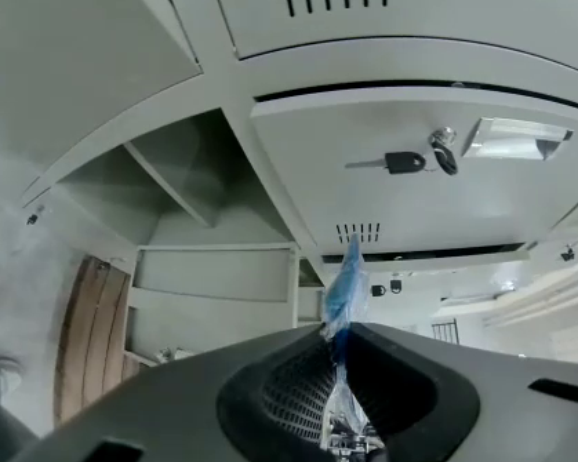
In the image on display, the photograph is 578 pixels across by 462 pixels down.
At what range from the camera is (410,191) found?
18.5 cm

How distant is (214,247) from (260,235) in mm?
94

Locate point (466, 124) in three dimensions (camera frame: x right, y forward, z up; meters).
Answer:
(0.124, 0.104, 0.079)

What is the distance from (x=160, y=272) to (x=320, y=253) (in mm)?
368

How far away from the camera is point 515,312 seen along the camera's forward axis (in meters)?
3.01

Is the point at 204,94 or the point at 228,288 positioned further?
the point at 228,288

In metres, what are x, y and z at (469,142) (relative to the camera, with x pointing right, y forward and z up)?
(0.138, 0.116, 0.071)

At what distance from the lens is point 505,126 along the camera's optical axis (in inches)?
3.62

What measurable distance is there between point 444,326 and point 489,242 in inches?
245.54

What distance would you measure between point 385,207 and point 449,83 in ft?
0.47

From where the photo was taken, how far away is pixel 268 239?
15.83 inches

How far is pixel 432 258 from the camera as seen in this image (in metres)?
0.31

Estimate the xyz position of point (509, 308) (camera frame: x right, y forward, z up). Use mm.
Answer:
(5342, 3194, -2046)

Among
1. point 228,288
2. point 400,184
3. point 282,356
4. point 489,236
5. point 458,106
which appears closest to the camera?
point 282,356

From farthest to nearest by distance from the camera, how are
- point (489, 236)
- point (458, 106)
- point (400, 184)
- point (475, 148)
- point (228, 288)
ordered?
point (228, 288) → point (489, 236) → point (400, 184) → point (475, 148) → point (458, 106)

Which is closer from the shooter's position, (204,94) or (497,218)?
(204,94)

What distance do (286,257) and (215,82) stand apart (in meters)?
0.27

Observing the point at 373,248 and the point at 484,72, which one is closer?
the point at 484,72

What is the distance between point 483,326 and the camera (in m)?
3.86

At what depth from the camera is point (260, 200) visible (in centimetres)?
46.3

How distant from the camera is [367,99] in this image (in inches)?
4.50

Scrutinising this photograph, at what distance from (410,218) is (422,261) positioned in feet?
0.45

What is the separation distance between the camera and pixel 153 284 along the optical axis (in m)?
0.46
